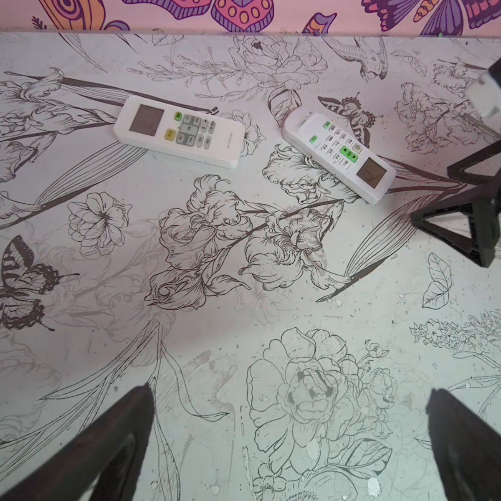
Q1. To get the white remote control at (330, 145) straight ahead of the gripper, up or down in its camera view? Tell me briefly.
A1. Up, in its own frame.

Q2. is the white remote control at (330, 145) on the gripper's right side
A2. yes

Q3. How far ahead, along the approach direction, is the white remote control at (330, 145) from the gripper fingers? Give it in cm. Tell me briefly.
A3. Roughly 29.5 cm.

